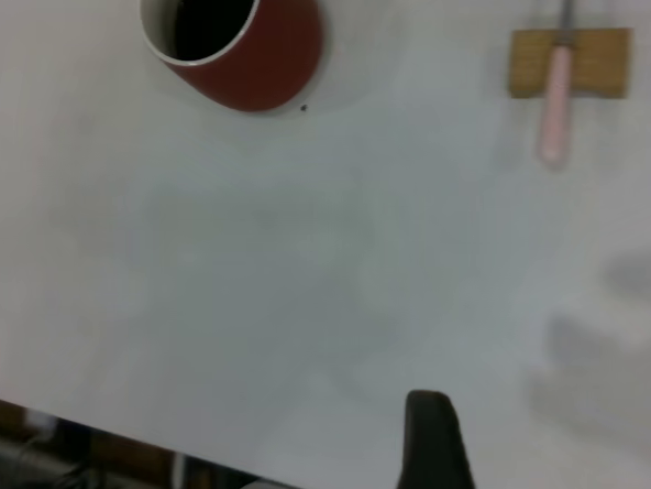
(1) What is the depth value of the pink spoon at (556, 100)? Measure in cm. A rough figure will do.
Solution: 36
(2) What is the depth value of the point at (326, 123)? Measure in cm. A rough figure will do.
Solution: 44
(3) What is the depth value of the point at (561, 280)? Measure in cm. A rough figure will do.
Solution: 38
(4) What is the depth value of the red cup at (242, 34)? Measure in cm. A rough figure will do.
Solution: 35
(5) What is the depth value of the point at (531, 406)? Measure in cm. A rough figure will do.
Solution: 38
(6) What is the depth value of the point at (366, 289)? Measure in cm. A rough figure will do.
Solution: 42
